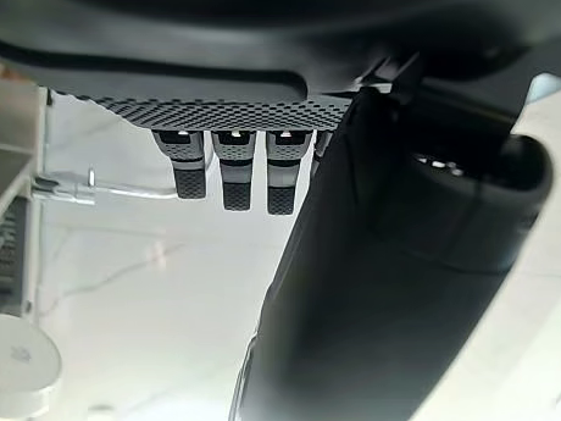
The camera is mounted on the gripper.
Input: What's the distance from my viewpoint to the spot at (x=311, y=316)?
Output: roughly 63 mm
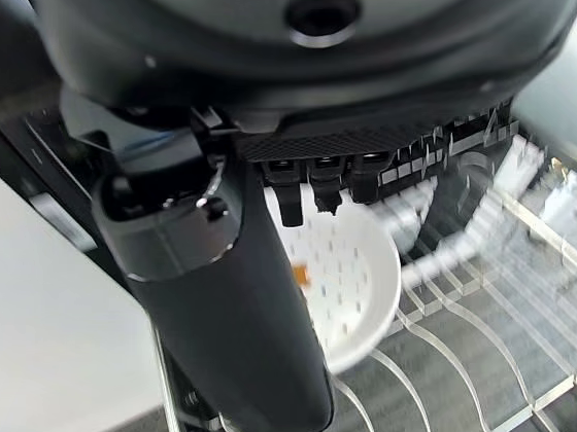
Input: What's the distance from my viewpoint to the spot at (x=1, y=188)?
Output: roughly 201 mm
